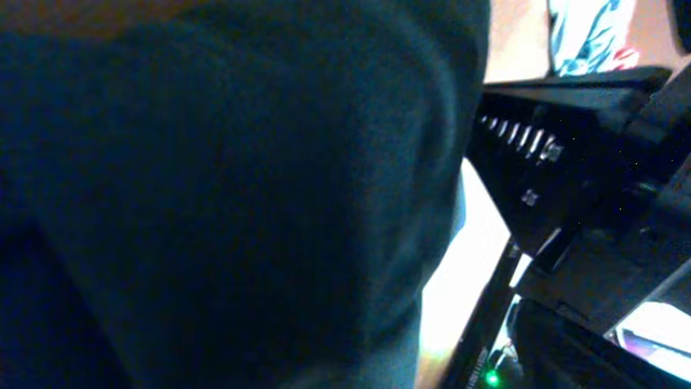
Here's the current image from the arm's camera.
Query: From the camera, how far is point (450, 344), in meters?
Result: ~0.336m
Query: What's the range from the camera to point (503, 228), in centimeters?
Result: ~38.3cm
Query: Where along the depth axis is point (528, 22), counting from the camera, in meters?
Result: ~0.274m
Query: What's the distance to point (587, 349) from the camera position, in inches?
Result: ~2.6in
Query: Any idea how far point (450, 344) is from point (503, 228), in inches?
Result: ~5.4in
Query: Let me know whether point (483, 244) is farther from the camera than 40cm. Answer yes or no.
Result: no
